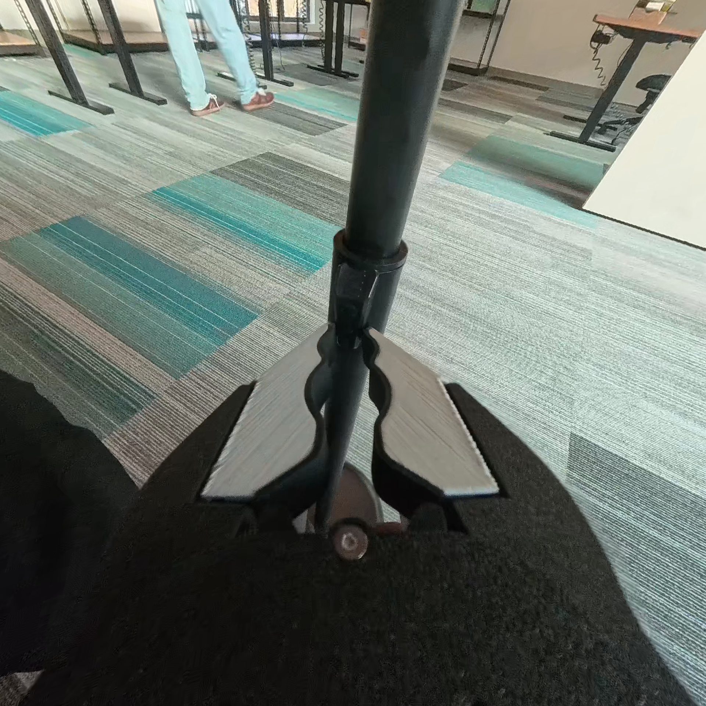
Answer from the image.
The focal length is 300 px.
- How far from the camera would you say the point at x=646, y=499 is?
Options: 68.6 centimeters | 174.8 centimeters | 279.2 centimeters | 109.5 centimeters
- 68.6 centimeters
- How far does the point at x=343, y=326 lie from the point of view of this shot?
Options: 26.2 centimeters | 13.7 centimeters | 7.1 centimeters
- 13.7 centimeters
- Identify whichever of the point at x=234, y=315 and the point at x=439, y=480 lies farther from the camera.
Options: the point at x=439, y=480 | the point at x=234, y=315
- the point at x=234, y=315
